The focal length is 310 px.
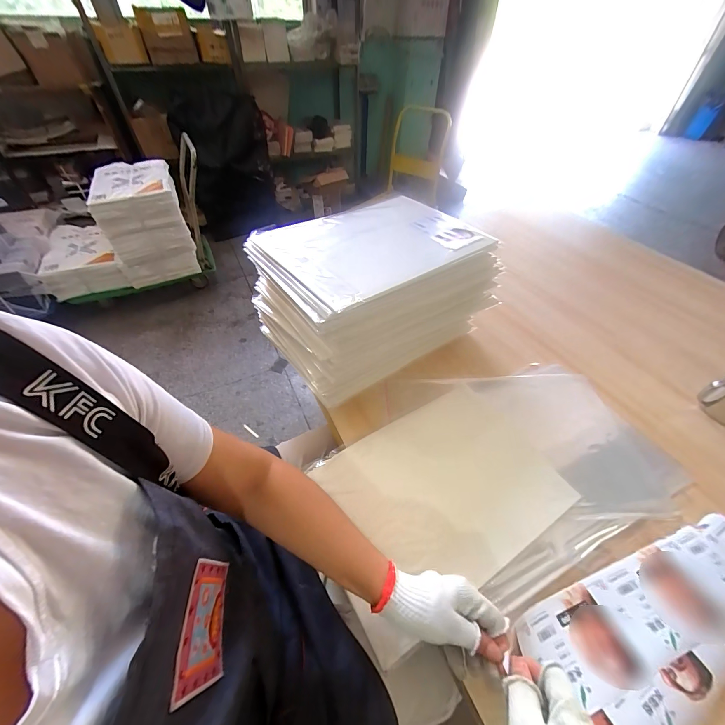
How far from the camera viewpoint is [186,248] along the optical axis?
1661 millimetres

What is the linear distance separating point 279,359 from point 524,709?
161.7 cm

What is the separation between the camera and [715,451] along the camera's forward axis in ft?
1.813

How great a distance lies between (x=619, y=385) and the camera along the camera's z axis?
2.150 ft

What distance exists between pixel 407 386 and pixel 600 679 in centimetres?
44.7

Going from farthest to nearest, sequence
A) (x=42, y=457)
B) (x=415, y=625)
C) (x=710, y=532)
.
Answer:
(x=710, y=532) → (x=415, y=625) → (x=42, y=457)

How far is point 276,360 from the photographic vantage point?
1.730m

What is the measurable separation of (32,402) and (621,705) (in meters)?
0.592

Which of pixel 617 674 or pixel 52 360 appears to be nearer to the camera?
pixel 52 360

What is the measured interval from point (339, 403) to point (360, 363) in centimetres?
10.9

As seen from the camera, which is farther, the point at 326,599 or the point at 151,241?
the point at 151,241

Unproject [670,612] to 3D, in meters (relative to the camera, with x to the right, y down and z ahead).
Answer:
(0.375, 0.304, 0.377)

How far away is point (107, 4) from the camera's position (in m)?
1.435

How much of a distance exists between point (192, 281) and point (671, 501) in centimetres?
219.6

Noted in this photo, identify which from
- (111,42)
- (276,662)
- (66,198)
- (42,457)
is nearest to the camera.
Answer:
(42,457)

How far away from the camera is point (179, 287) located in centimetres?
188.8

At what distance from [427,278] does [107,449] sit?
437mm

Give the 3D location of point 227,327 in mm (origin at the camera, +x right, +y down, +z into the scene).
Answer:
(-811, -210, 1870)

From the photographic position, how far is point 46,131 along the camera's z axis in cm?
153.4

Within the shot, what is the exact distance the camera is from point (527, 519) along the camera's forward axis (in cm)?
45.1

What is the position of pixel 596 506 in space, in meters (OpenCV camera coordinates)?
(0.355, 0.218, 0.470)

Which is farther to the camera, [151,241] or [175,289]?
[175,289]

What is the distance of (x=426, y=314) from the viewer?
0.531 m
